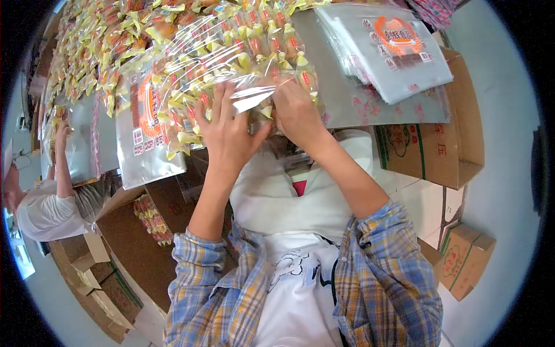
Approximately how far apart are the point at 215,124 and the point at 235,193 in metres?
0.249

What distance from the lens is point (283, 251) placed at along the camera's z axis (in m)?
0.386

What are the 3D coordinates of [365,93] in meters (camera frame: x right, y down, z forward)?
(0.221, -0.190, 0.358)

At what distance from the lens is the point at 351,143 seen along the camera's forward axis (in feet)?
1.476

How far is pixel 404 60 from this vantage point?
0.311 meters

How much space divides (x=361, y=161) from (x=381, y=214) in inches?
8.26

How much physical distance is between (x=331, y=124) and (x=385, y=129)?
0.757 meters

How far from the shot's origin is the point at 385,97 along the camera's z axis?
0.319 metres

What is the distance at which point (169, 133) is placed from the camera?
0.324 metres

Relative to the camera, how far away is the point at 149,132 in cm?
36.3

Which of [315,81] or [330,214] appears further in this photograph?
[330,214]

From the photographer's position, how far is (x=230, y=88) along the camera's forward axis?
274mm

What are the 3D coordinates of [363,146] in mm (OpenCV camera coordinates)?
(250, -70, 447)

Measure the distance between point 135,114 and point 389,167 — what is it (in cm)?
121.1

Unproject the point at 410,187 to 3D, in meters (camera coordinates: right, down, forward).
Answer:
(0.980, 0.114, 1.000)

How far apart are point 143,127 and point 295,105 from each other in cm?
38.5

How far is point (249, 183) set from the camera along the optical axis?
465 mm

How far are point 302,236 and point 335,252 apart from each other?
9.9 centimetres

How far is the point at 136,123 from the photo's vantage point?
1.179 feet
